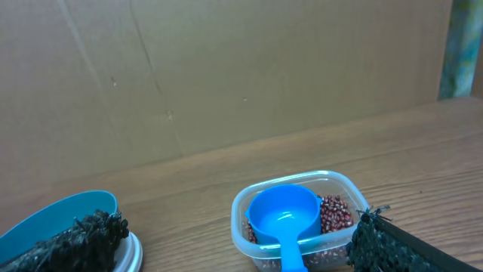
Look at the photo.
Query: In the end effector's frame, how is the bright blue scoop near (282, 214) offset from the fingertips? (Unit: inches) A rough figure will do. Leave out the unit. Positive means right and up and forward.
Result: 2, -7, 8
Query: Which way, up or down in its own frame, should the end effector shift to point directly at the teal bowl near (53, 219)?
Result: down
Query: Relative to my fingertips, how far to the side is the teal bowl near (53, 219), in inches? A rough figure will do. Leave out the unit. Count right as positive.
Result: -11
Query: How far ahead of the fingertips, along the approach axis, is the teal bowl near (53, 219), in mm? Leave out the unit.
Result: 209
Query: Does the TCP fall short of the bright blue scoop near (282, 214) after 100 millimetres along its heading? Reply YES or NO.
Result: YES
